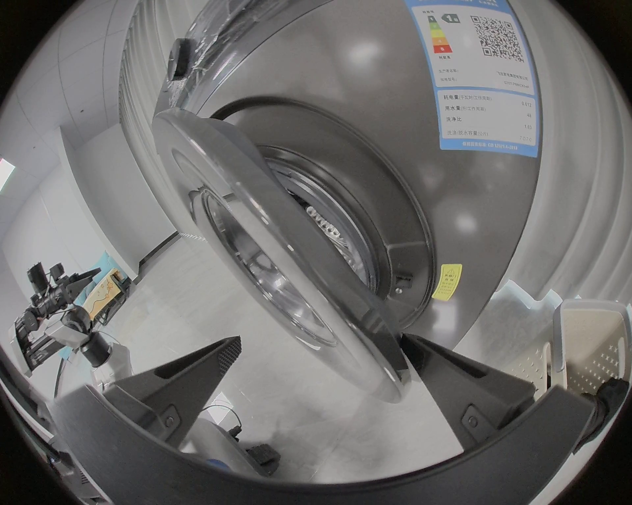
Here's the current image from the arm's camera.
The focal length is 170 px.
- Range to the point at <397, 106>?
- 3.2 in
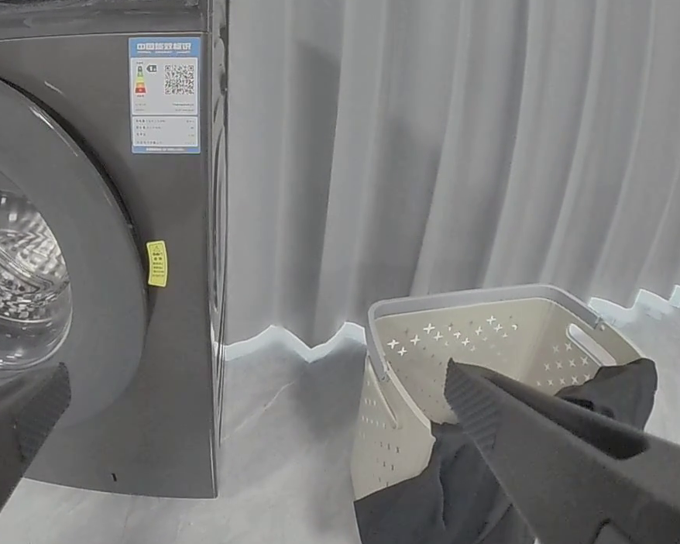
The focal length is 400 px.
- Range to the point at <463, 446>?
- 16.9 in
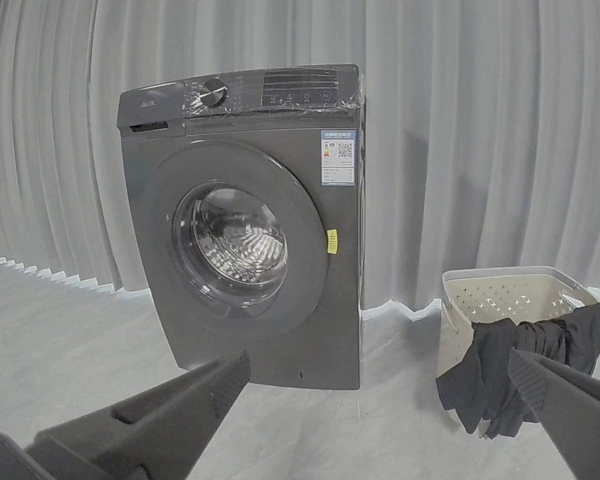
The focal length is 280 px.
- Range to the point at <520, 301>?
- 25.9 in
